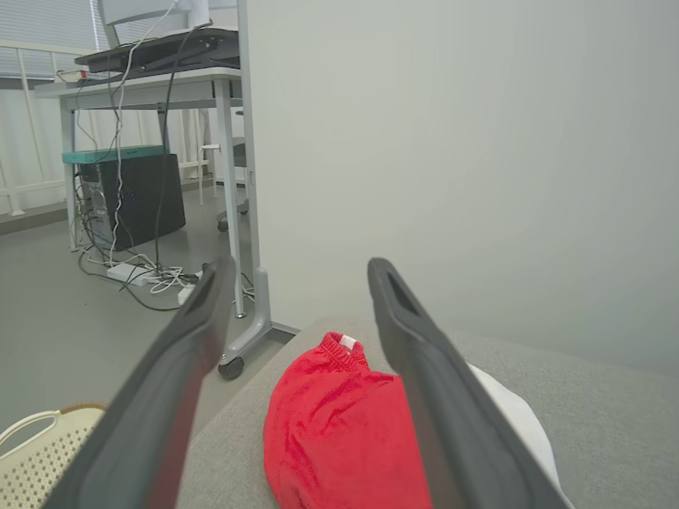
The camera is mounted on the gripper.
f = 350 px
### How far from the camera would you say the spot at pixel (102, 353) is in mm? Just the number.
1023

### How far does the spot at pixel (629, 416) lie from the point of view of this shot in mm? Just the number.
328

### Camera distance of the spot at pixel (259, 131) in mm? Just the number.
820

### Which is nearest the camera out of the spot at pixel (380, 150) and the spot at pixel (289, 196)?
spot at pixel (380, 150)

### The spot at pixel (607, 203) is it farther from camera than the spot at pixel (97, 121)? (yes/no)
no

